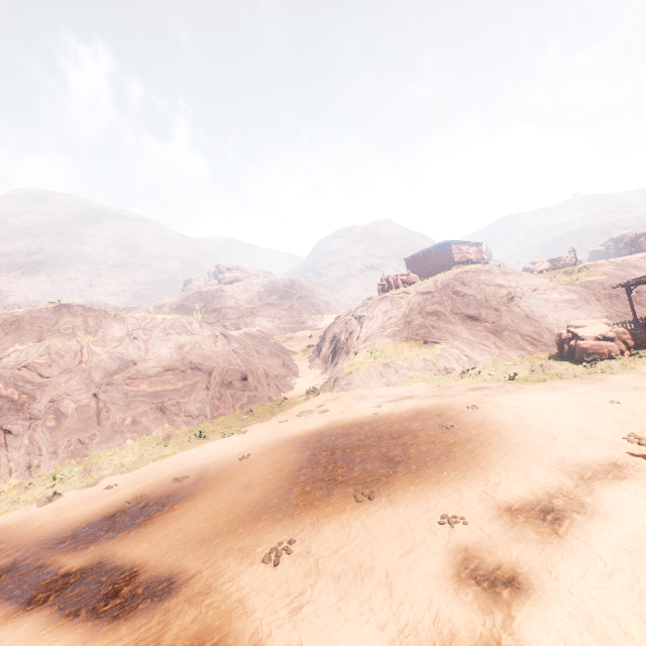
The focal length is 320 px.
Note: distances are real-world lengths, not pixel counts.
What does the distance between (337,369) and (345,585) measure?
2304 centimetres

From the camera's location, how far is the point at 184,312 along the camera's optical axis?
61031 millimetres

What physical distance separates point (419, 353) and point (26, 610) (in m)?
21.6

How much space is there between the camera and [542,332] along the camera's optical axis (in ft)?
80.9

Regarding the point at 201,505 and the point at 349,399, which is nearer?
the point at 201,505

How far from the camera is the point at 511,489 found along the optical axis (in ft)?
23.5

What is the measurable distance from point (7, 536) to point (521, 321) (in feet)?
102

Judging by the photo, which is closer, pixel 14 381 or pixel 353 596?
pixel 353 596

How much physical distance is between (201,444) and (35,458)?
9434 millimetres

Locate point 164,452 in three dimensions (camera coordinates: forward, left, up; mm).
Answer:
(17594, 8659, -7065)

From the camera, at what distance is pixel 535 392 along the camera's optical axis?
14.1 metres

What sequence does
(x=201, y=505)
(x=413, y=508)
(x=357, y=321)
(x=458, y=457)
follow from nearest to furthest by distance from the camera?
(x=413, y=508), (x=458, y=457), (x=201, y=505), (x=357, y=321)

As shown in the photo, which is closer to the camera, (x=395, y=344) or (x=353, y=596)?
(x=353, y=596)

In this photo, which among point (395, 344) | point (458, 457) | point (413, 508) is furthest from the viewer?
point (395, 344)

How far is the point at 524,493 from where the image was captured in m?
6.91

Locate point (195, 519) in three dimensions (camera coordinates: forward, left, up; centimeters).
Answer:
(914, 361, -556)

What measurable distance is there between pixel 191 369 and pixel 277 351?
13252mm

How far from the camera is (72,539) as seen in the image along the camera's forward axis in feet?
31.3

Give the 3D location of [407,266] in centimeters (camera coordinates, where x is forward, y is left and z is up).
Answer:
(5162, -1347, 895)

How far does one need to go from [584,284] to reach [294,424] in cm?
3084

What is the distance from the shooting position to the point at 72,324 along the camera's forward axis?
28.8 metres

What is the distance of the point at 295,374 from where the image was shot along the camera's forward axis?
34.4m

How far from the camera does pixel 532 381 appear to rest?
15.9 meters
